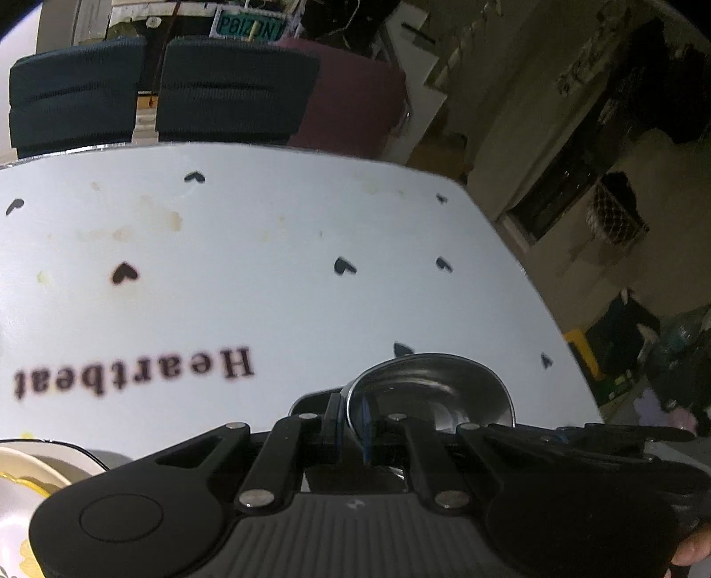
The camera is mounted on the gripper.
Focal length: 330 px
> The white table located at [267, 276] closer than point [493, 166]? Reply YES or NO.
YES
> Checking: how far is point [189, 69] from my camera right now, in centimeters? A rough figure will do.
Around 49 cm
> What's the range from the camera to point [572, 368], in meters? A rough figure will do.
Around 0.44 m
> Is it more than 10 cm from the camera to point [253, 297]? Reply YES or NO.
YES
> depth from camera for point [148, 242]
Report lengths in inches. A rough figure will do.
Around 11 in
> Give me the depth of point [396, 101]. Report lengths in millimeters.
Around 1654 mm
